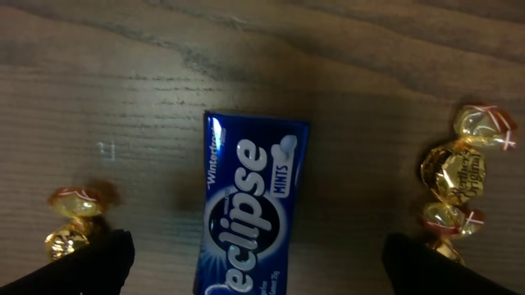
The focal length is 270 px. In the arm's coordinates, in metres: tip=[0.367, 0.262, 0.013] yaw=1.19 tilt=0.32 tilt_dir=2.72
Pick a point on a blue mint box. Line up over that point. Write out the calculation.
Blue mint box: pixel (249, 197)
Spot straight below the gripper: (261, 232)
Offset right in the picture ≈ -0.005 m
Offset up in the picture ≈ 0.014 m
Picture right, in the arm's axes = (cos(yaw), sin(yaw)) = (cos(1.19), sin(1.19)) = (0.372, 0.928)
Picture up, in the arm's axes = (-sin(yaw), cos(yaw)) = (-0.928, 0.372)
Move = offset right · picture right + offset up · picture up = -0.005 · (0.372, 0.928) + 0.014 · (-0.928, 0.372) = (-0.015, 0.001) m
Target = tip + move = (0.367, 0.262) + (-0.015, 0.001) = (0.352, 0.263) m
Length of the move = √((-0.015)² + 0.001²) = 0.015 m
Already lined up (within 0.02 m)? 0.015 < 0.02, so yes
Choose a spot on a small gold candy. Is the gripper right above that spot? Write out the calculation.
Small gold candy: pixel (66, 242)
Spot straight below the gripper: (261, 232)
Offset right in the picture ≈ -0.085 m
Offset up in the picture ≈ -0.015 m
Picture right, in the arm's axes = (cos(yaw), sin(yaw)) = (cos(1.19), sin(1.19)) = (0.372, 0.928)
Picture up, in the arm's axes = (-sin(yaw), cos(yaw)) = (-0.928, 0.372)
Move = offset right · picture right + offset up · picture up = -0.085 · (0.372, 0.928) + (-0.015) · (-0.928, 0.372) = (-0.018, -0.084) m
Target = tip + move = (0.367, 0.262) + (-0.018, -0.084) = (0.349, 0.178) m
Length of the move = √((-0.018)² + (-0.084)²) = 0.086 m
Lined up (within 0.02 m)? 0.086 ≥ 0.02, so no
